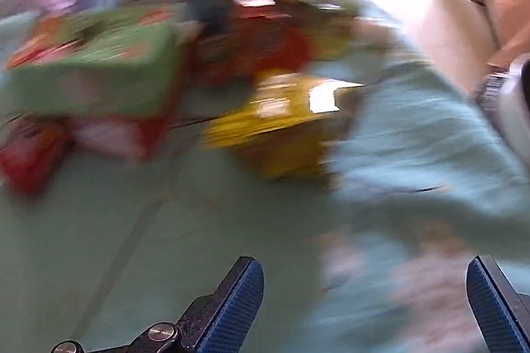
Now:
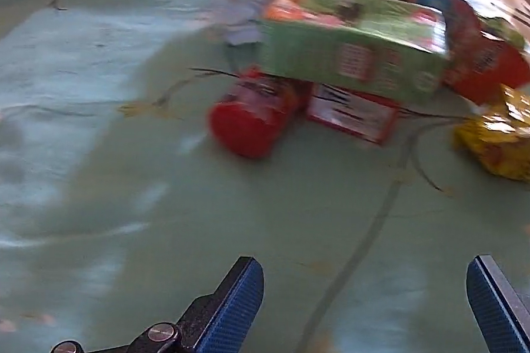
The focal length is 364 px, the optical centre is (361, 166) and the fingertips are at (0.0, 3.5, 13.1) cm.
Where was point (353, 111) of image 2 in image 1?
[111, 133]
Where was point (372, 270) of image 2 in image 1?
[118, 302]
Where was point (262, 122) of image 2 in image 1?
[23, 163]
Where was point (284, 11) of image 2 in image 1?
[23, 55]
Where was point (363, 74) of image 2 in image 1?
[87, 98]
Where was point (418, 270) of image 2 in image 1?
[163, 300]
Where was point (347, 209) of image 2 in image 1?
[101, 238]
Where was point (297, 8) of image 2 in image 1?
[40, 46]
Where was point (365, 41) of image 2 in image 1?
[75, 68]
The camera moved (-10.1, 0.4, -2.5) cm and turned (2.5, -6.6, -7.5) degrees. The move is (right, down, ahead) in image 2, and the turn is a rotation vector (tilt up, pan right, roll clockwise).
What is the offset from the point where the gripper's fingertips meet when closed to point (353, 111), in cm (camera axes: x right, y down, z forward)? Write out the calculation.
In image 1: (111, 133)
Lens distortion: too large to triangulate
Depth by eye ≈ 18.5 cm
Right of the camera = (x − centre x) × depth ÷ focal length = (353 − 361) × 18.5 ÷ 364 = -0.4 cm
Down from the camera = (y − centre y) × depth ÷ focal length = (111 − 166) × 18.5 ÷ 364 = -2.8 cm
Offset = (right, down, depth) − fingertips = (-0.4, -2.8, 18.5) − (0.0, 3.5, 13.1) = (-0.4, -6.3, 5.4) cm
Between the fingers? no
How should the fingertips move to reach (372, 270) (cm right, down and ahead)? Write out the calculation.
In image 1: (118, 302)
Lens distortion: too large to triangulate
Depth by eye ≈ 15.4 cm
Right of the camera = (x − centre x) × depth ÷ focal length = (372 − 361) × 15.4 ÷ 364 = 0.5 cm
Down from the camera = (y − centre y) × depth ÷ focal length = (270 − 166) × 15.4 ÷ 364 = 4.4 cm
Offset = (right, down, depth) − fingertips = (0.5, 4.4, 15.4) − (0.0, 3.5, 13.1) = (0.5, 0.9, 2.3) cm
Between the fingers? no
